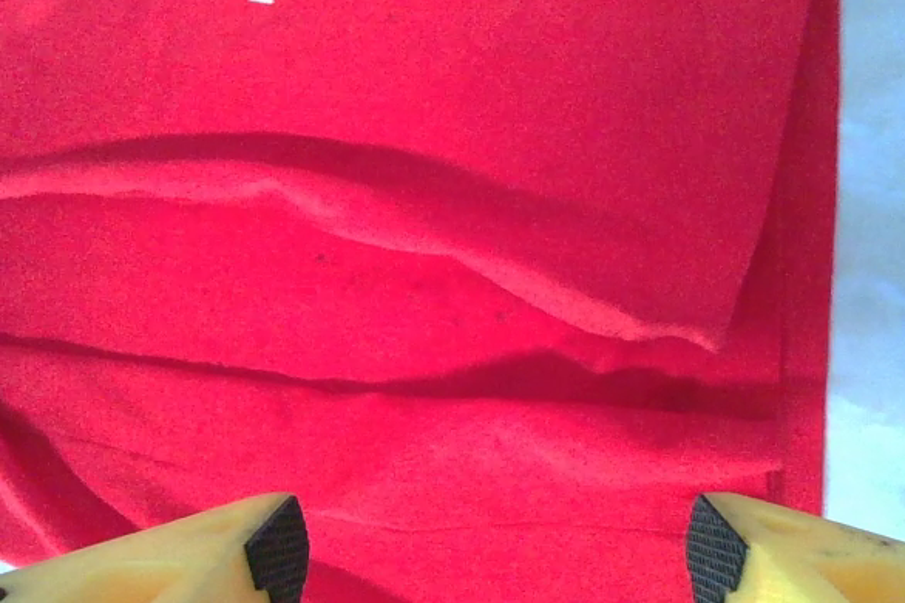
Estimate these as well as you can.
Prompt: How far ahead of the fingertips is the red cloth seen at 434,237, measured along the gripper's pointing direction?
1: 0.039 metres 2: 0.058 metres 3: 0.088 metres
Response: 3: 0.088 metres

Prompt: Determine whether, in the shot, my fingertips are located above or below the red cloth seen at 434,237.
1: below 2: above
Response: 1: below

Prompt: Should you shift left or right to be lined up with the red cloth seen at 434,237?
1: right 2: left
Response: 2: left

